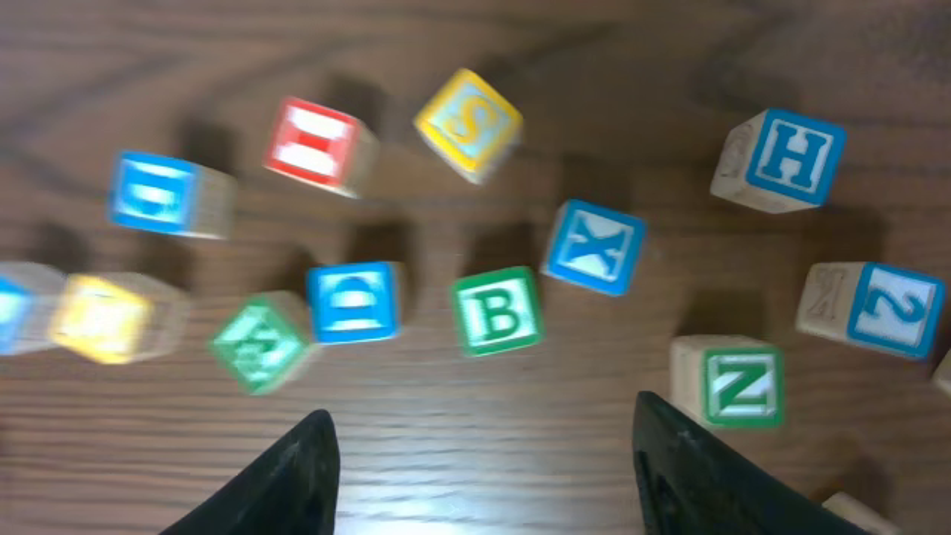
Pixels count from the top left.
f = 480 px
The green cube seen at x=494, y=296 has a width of 3 centimeters.
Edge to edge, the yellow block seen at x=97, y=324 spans 3 centimeters.
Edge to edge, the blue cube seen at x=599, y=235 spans 3 centimeters.
